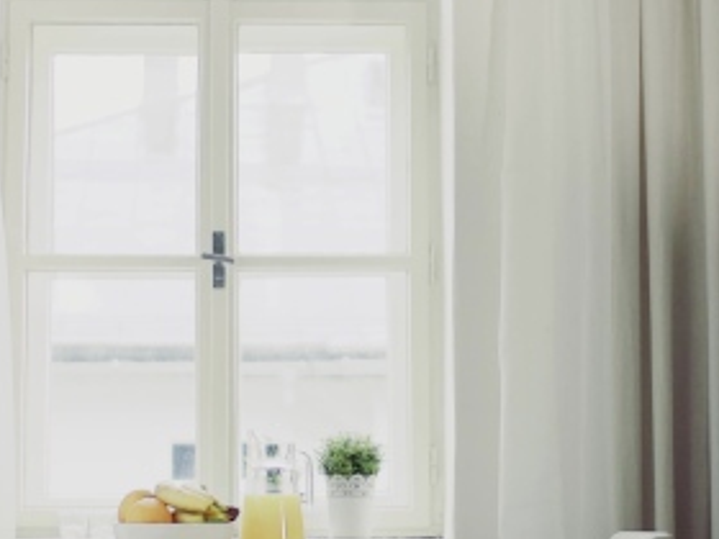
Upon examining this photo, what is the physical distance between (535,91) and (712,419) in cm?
78

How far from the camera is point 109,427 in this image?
346 cm

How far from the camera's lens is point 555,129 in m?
3.15

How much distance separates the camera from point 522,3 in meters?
3.18

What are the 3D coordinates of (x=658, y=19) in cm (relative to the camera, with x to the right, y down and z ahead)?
(63, -53, 317)

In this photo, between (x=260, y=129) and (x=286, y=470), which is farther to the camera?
(x=260, y=129)

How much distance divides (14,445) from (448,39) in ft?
4.24

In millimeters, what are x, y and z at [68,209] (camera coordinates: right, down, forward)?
(-673, -139, 3533)

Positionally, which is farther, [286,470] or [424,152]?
[424,152]

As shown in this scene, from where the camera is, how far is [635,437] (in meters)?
3.04

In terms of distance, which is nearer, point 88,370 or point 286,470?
point 286,470

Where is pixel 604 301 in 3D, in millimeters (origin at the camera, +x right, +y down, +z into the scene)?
(503, 66, 3072)

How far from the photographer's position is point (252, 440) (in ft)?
10.2

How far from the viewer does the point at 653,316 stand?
10.1ft

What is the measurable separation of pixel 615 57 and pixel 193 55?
100cm

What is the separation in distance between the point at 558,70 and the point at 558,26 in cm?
9

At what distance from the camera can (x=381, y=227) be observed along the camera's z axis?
3.51m

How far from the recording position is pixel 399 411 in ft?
11.3

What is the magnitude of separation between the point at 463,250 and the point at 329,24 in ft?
2.26

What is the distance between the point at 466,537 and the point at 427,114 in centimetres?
99

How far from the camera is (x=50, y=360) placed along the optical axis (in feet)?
11.4
